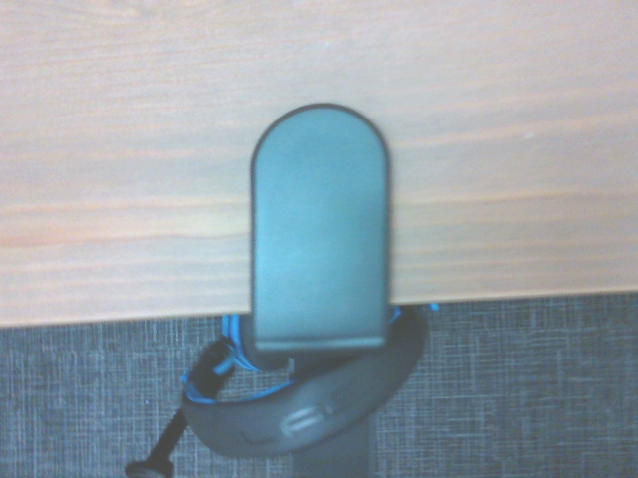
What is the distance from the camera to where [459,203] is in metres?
0.17

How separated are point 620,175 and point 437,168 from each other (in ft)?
0.16

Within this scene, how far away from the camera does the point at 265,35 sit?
6.64 inches

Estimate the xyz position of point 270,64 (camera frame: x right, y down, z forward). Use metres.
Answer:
(-0.014, -0.047, 0.169)

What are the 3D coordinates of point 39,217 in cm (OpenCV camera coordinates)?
(-8.1, -0.5, 17.5)

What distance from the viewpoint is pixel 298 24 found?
6.61 inches

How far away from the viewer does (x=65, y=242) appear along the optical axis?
6.89 inches

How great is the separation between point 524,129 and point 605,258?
0.137 feet

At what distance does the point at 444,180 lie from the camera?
0.17m

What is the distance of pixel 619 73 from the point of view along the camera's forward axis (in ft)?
0.54

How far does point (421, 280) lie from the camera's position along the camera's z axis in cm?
17.1

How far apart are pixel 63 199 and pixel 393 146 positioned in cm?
9.5

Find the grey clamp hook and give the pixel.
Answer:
(319,229)

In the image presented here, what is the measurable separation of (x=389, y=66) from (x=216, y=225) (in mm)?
66

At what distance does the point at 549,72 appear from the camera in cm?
16.6
